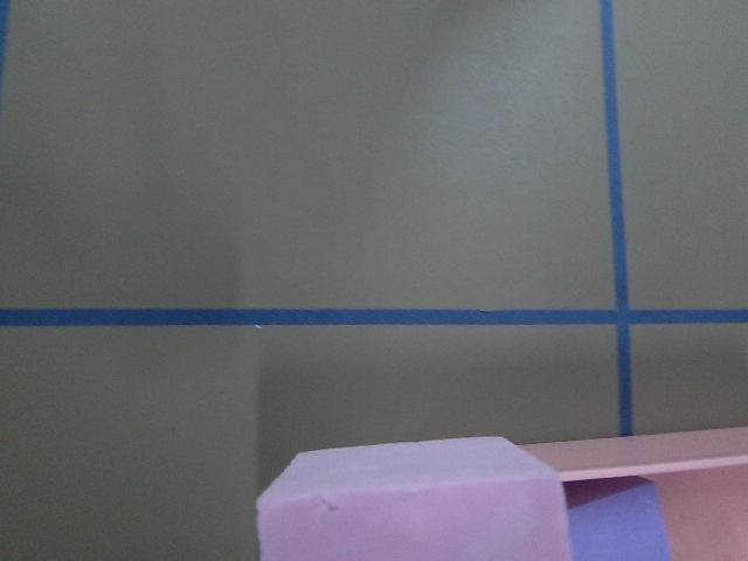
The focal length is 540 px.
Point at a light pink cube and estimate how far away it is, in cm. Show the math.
Pixel: (456, 499)
Opposite edges: (258, 499), (563, 499)
Span in pixels = 563 - 258 = 305 px
Real span: about 7.4 cm
Depth = focal length * real span / span in pixels = 540 * 7.4 / 305 = 13.1 cm
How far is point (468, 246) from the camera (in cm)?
35.9
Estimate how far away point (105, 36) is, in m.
0.33
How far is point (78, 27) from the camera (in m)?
0.33
